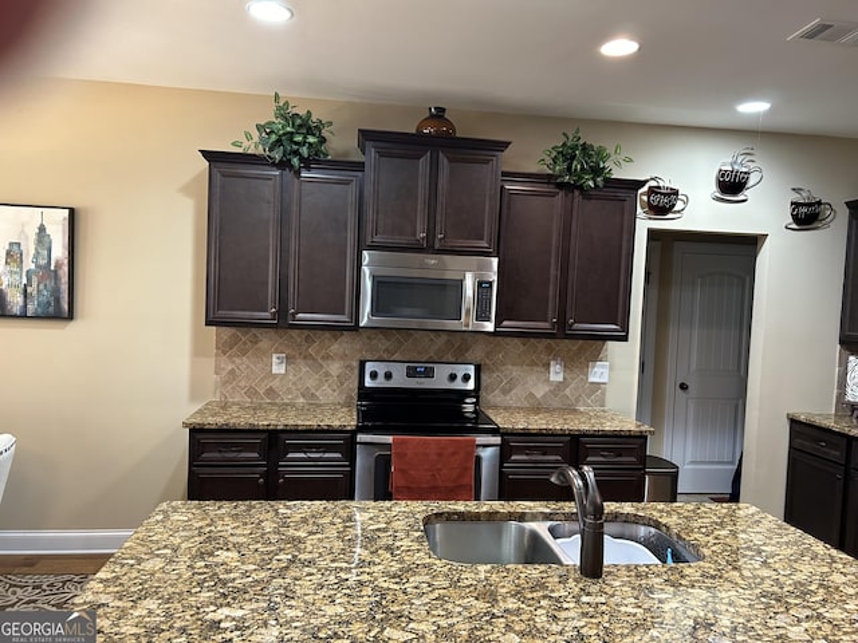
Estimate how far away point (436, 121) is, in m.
3.27
